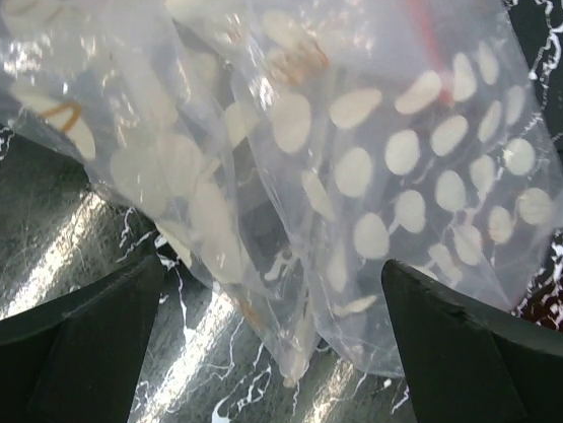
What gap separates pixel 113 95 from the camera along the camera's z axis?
216 millimetres

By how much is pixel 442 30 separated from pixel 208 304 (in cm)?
25.3

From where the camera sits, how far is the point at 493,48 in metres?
0.31

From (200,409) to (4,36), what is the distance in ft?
0.79

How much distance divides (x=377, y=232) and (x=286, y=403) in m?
0.13

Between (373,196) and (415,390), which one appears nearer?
(415,390)

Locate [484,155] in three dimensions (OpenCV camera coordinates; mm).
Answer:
(156, -43, 304)

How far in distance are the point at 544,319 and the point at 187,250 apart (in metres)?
0.30

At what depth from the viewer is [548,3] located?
0.32 m

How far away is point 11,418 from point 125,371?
0.05 metres

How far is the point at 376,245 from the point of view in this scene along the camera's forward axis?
0.908 ft

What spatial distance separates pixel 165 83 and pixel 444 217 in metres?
0.21

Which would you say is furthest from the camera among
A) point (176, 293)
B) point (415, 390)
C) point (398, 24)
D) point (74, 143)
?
point (398, 24)

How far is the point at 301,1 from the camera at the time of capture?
25.1 centimetres

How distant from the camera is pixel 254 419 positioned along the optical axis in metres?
0.26

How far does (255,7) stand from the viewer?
0.793 feet

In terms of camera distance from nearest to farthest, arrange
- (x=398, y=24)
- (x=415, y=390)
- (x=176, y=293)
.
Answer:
(x=415, y=390) < (x=176, y=293) < (x=398, y=24)

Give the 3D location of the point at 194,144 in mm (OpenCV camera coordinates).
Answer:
(-51, -39, 233)

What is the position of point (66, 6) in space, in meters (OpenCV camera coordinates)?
(-0.114, -0.109, 0.208)

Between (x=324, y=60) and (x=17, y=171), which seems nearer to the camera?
(x=17, y=171)

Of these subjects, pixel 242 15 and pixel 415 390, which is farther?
pixel 242 15

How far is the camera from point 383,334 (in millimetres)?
282

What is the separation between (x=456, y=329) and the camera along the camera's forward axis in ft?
0.31
